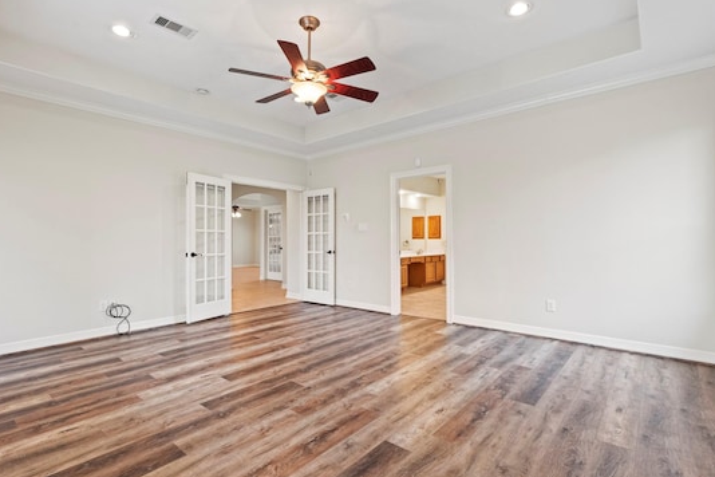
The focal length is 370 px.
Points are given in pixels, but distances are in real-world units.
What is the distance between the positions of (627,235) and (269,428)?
150 inches

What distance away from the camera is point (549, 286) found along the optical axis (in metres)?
4.33

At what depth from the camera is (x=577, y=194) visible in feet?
13.5

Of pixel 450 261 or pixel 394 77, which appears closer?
pixel 394 77

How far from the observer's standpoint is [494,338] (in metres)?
4.38

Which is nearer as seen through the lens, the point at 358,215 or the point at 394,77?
the point at 394,77

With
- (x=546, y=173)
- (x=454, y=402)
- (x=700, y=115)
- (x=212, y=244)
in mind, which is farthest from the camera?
(x=212, y=244)

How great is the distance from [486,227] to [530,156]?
3.27 feet

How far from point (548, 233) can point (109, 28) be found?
4943 millimetres

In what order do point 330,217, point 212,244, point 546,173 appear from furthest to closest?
point 330,217 → point 212,244 → point 546,173

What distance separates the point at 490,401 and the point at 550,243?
2.32 meters

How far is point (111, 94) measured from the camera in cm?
400

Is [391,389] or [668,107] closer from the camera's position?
[391,389]

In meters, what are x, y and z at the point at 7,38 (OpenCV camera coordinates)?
(-3.24, -1.85, 3.27)

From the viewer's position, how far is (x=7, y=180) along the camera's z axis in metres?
3.74

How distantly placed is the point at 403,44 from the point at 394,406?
323 cm

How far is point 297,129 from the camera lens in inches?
239

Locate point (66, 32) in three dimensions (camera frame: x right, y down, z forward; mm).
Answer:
(-2691, -1898, 3275)

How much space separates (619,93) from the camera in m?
3.88

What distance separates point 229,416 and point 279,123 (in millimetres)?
4481

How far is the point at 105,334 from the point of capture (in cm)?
443

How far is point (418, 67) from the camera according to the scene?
4.10 meters

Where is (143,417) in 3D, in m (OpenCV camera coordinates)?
(-1.42, 1.18, 2.46)
